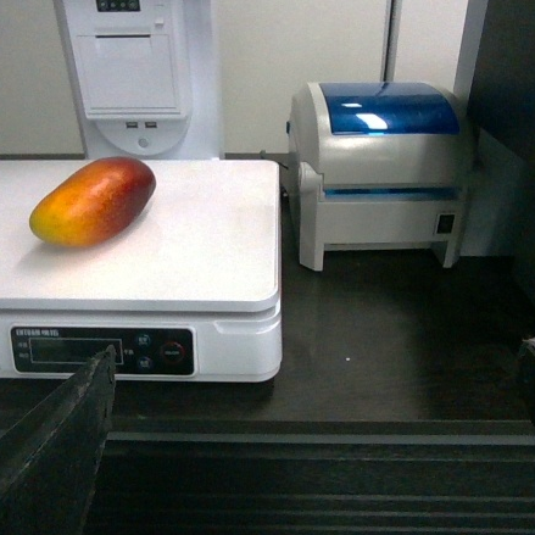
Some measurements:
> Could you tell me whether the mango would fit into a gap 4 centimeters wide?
No
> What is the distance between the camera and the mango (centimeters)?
About 38.3 centimeters
